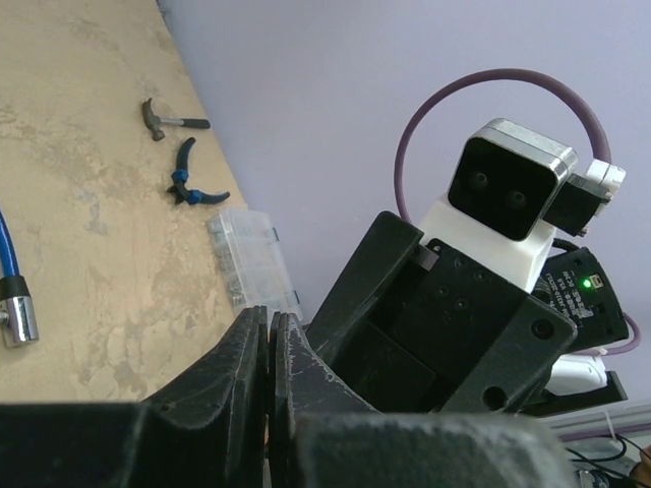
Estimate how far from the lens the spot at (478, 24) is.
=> About 27.0 in.
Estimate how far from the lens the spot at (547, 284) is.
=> About 10.1 in.
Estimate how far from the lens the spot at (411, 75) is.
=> About 28.7 in.
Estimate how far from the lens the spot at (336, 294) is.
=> About 7.5 in.
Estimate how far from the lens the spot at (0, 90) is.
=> About 17.1 in.
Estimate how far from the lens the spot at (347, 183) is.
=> About 31.3 in.
